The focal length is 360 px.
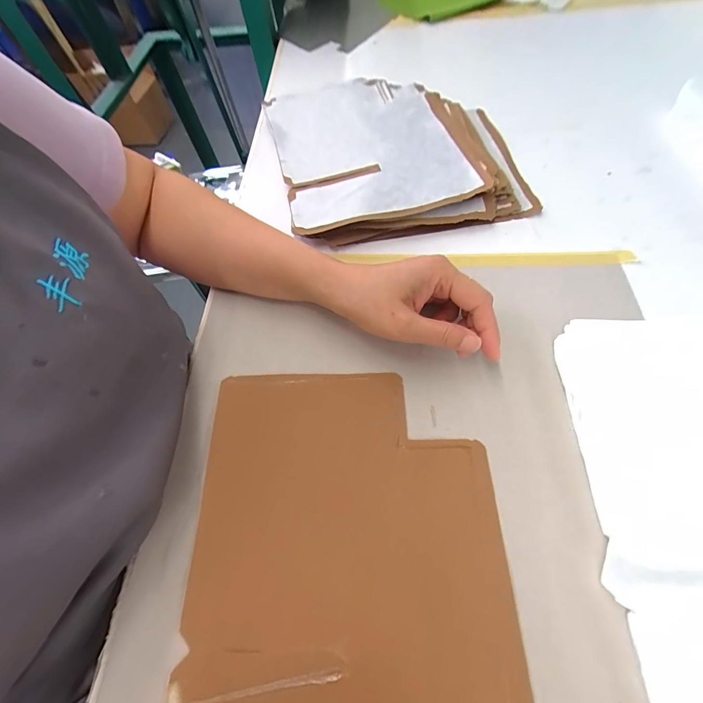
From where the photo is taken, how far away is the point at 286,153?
15.59 inches

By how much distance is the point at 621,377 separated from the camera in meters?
0.258

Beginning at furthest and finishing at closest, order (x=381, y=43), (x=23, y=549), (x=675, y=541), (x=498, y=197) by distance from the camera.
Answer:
(x=381, y=43), (x=498, y=197), (x=675, y=541), (x=23, y=549)

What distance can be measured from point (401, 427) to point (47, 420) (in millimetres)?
199

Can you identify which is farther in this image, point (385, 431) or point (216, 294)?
point (216, 294)

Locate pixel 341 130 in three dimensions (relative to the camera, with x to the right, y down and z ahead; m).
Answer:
(-0.011, -0.250, 0.408)

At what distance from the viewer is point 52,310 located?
0.532ft

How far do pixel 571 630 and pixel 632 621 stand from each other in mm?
33

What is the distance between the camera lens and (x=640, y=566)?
205mm

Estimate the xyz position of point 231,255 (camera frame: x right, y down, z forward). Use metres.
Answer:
(-0.099, -0.079, 0.296)

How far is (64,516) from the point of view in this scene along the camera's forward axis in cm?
15.6

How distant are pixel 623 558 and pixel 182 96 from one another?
138.2 cm

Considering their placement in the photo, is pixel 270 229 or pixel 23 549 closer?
pixel 23 549

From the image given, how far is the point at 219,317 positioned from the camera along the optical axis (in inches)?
12.55

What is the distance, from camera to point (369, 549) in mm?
226

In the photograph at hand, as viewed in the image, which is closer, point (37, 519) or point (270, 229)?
point (37, 519)

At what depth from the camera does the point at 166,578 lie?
217 mm

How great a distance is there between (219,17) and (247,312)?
90.4cm

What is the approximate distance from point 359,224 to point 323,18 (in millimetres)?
526

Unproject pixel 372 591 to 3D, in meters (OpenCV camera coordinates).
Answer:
(0.012, 0.143, 0.214)

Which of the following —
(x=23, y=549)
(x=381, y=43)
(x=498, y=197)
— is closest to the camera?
(x=23, y=549)

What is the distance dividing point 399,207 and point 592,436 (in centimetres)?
24.4

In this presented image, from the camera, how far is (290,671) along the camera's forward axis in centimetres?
19.6
